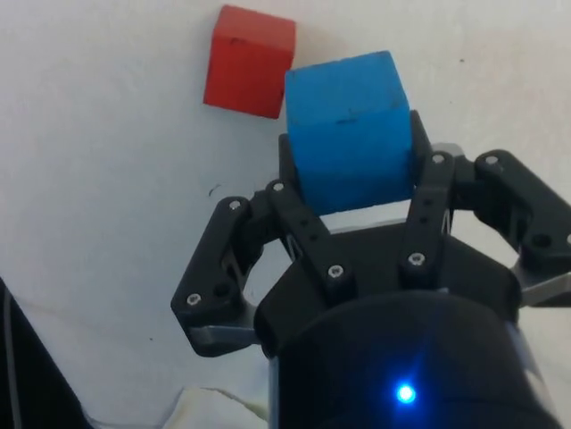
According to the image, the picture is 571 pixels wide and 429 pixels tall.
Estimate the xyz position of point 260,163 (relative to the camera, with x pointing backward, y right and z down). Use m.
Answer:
(-0.435, -0.022, -0.049)

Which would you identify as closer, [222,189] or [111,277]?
[222,189]

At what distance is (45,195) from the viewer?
465 millimetres

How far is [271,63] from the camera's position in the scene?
0.330 m

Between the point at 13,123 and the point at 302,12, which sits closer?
the point at 302,12

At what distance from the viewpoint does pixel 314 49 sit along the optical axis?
0.376m

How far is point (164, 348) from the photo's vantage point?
0.591 m

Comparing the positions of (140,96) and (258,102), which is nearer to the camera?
(258,102)

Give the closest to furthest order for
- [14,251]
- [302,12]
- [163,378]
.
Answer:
[302,12] → [14,251] → [163,378]

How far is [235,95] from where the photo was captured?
1.132 feet

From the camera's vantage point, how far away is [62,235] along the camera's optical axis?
0.493 m

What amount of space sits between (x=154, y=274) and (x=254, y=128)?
0.624 ft

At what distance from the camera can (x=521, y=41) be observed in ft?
1.205

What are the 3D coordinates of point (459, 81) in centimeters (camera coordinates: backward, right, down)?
(-38.6, 12.2, -10.1)

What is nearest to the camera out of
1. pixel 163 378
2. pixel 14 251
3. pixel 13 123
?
pixel 13 123

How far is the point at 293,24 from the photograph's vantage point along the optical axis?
1.176 ft

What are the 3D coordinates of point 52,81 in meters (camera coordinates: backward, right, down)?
(-0.399, -0.171, -0.104)

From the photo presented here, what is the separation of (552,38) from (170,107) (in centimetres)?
27.1

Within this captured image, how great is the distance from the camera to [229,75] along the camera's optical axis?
0.337m

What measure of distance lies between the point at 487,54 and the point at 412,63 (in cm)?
5.0

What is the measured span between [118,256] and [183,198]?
0.098 metres

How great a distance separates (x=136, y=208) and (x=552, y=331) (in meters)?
0.420

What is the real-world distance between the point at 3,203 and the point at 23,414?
19.8cm
